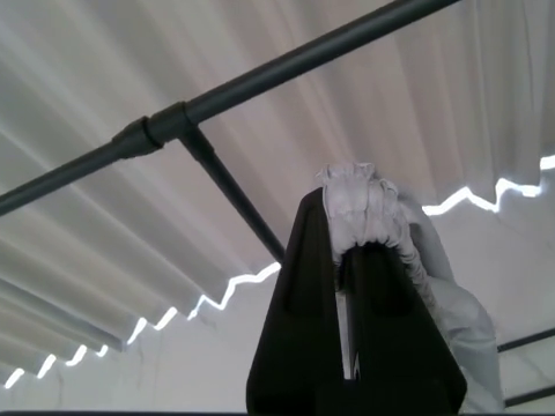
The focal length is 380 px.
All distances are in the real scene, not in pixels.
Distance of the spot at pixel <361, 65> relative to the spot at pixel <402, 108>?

Close to 21.3 cm.

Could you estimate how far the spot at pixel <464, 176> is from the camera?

Roughly 139.8 cm from the viewpoint.

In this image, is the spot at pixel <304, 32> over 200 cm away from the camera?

No.

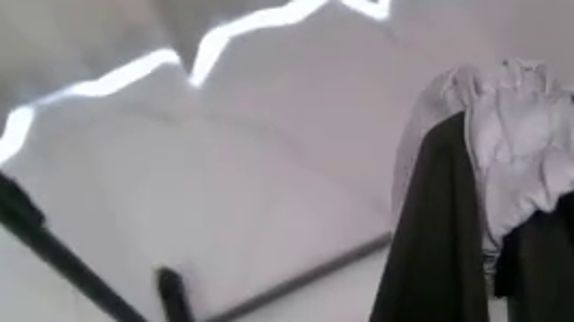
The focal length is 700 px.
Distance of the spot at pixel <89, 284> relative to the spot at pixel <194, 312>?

Close to 37.9 cm.

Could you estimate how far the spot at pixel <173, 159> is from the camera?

Roughly 136.6 cm from the viewpoint.

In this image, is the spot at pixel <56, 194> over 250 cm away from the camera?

No.

